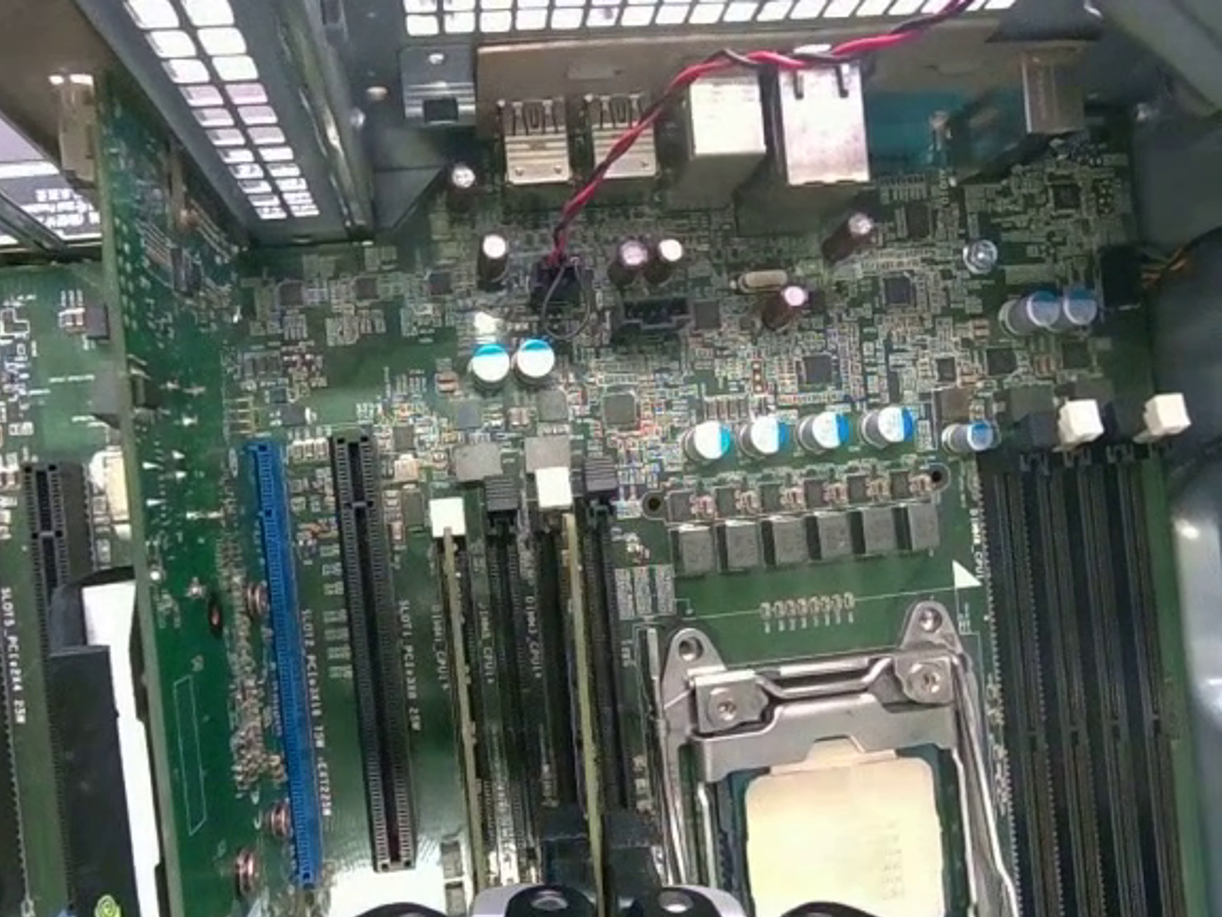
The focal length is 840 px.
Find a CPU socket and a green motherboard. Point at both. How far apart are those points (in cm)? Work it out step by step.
CPU socket: pixel (843, 797), depth ≈ 18.1 cm
Green motherboard: pixel (839, 321), depth ≈ 18.9 cm
Difference across the image ≈ 10.5 cm
Depth difference = 18.9 - 18.1 = 0.8 cm
Straight-line distance = √(difference across the image² + depth difference²) = √(10.5² + 0.8²) = 10.5 cm
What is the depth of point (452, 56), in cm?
15.0
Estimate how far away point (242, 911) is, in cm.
13.0
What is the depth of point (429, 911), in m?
0.102
